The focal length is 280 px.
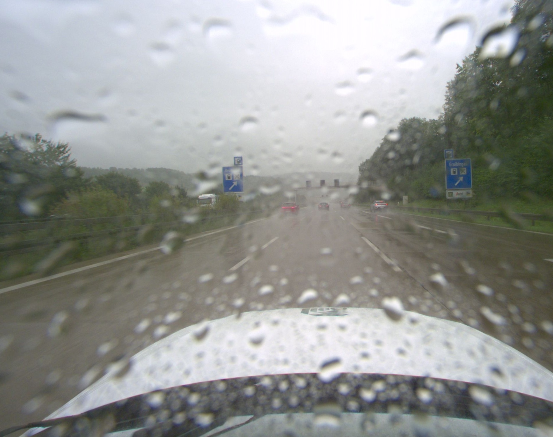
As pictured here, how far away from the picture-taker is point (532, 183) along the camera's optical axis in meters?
17.4

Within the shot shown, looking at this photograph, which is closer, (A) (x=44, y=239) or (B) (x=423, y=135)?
(A) (x=44, y=239)

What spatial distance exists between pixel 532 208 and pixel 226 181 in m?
24.8

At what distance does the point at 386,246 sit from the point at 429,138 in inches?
804

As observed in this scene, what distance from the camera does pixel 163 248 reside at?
1135 centimetres

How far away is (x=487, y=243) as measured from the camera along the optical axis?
903 inches

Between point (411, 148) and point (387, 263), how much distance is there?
74.3 ft

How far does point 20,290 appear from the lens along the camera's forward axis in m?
6.32

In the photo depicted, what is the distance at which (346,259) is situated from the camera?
7.53 m

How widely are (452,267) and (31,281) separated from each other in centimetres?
960

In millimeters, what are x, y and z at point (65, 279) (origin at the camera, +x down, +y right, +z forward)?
(1586, -5565, 8801)

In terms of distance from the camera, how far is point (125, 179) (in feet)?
163

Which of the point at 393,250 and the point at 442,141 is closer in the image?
the point at 393,250

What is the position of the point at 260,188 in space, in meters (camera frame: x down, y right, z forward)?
(-2.89, -1.34, 28.28)

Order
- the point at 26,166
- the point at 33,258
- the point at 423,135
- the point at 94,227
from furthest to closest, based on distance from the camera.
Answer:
the point at 26,166, the point at 423,135, the point at 94,227, the point at 33,258

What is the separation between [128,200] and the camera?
14060mm

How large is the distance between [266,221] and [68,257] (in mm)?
20092

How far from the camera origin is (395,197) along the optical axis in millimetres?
54471

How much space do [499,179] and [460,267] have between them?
22.7 meters

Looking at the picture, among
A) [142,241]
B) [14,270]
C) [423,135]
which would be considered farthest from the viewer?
[423,135]

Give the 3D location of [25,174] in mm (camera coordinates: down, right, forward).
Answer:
(-4592, -25107, 33268)

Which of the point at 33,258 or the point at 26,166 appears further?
the point at 26,166

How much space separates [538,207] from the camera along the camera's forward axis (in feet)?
52.4
